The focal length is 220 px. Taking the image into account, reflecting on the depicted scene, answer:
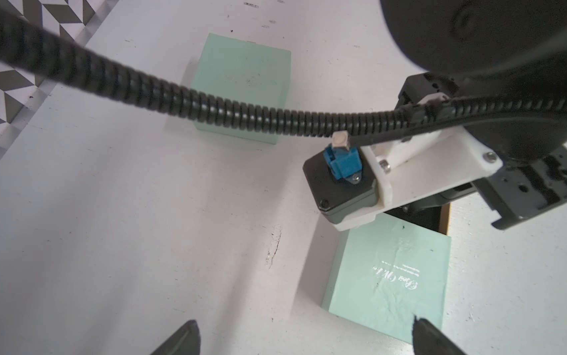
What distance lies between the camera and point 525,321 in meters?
0.203

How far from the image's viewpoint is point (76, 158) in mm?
240

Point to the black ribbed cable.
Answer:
(199,101)

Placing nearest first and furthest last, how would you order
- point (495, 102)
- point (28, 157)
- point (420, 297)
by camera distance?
point (495, 102), point (420, 297), point (28, 157)

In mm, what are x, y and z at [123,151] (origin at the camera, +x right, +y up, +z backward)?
(-170, 25, -244)

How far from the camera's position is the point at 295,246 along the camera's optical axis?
21.7cm

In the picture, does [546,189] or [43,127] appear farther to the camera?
[43,127]

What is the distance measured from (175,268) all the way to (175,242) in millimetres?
22

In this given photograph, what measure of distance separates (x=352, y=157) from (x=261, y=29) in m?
0.281

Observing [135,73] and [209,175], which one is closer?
[135,73]

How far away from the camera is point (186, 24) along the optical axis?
1.016 feet

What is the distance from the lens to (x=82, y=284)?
0.651 feet

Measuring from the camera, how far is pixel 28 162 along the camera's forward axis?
236 mm

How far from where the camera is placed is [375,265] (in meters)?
0.180

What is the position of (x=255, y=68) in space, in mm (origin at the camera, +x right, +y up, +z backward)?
(-28, 105, -240)

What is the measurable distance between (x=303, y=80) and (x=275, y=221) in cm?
17.0

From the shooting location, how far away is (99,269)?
203mm

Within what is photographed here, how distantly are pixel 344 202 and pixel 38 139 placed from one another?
12.75 inches
